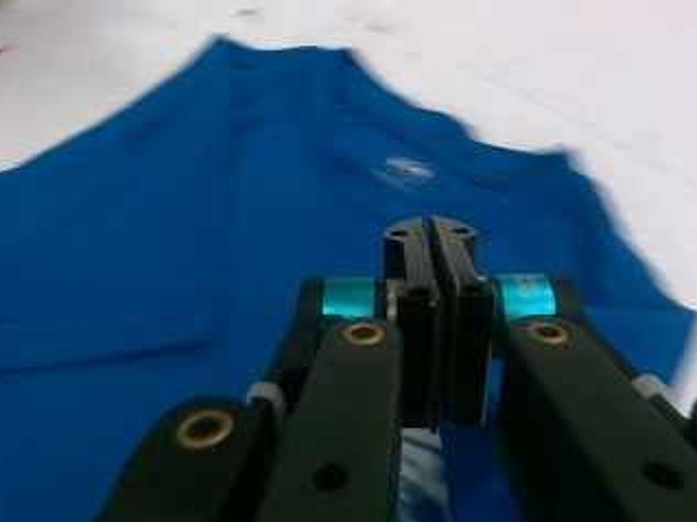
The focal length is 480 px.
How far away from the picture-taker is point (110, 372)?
6.73 inches

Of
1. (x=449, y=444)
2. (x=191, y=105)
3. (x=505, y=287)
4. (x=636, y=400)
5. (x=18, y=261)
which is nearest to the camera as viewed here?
(x=636, y=400)

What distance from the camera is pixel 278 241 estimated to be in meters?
0.193

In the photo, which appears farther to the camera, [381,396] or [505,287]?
[505,287]

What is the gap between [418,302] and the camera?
0.274 ft

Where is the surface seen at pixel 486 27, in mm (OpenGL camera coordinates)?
(77, 131, -261)

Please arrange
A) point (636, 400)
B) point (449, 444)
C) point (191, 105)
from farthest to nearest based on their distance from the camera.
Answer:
point (191, 105) → point (449, 444) → point (636, 400)

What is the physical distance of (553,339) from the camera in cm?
7.0

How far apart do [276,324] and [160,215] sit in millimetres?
74

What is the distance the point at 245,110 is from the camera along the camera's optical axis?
9.06 inches

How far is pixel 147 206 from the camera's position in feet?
0.683

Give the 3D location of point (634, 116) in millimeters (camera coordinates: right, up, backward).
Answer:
(140, 71, -223)

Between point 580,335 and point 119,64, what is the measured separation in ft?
0.893

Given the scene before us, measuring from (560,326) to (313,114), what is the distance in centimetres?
17.7

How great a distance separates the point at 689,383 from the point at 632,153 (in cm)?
10.7

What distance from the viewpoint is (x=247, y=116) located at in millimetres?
228

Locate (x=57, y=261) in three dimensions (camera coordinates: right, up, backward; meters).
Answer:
(-0.116, 0.000, -0.197)

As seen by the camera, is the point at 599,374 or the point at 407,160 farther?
the point at 407,160

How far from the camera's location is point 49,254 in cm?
19.8

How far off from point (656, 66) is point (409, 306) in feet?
0.800

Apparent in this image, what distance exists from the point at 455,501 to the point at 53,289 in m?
0.166

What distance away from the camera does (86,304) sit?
18.6cm

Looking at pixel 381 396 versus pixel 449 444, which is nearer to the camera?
pixel 381 396
